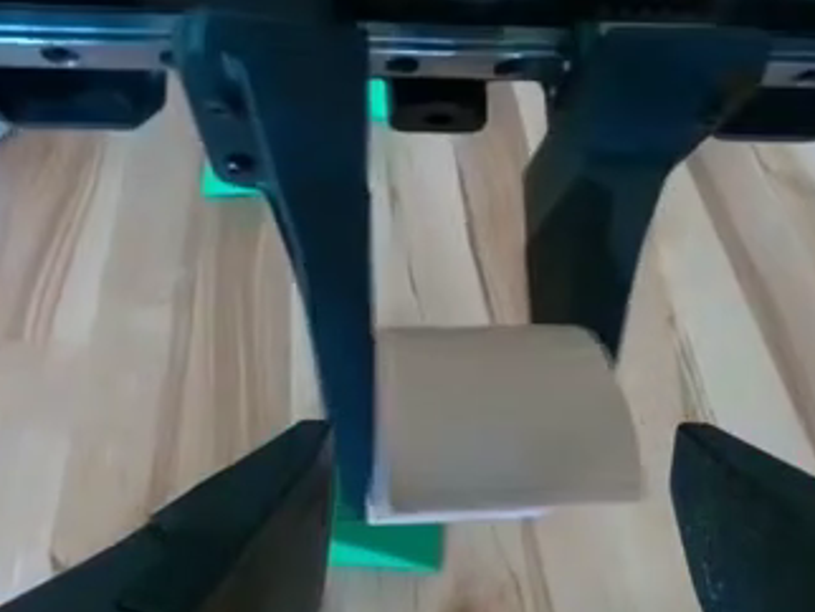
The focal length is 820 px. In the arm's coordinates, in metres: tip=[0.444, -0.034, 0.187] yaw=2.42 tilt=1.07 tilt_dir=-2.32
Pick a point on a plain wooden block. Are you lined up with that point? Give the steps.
Plain wooden block: at (507, 443)
Spot straight below the gripper: (510, 501)
Gap right in the image ≈ 0.000 m
Gap up in the image ≈ 0.008 m
Image right, in the arm's axes = (cos(yaw), sin(yaw)) = (cos(2.42), sin(2.42)) = (-0.751, 0.661)
Image up, in the arm's axes = (-sin(yaw), cos(yaw)) = (-0.661, -0.751)
Move = gap right · image right + gap up · image up = 0.000 · (-0.751, 0.661) + 0.008 · (-0.661, -0.751) = (-0.005, -0.006) m
New position = tip + move = (0.444, -0.034) + (-0.005, -0.006) = (0.439, -0.040) m
Distance to move = √((-0.005)² + (-0.006)²) = 0.008 m
Lined up (within 0.02 m)? 0.008 < 0.02, so yes
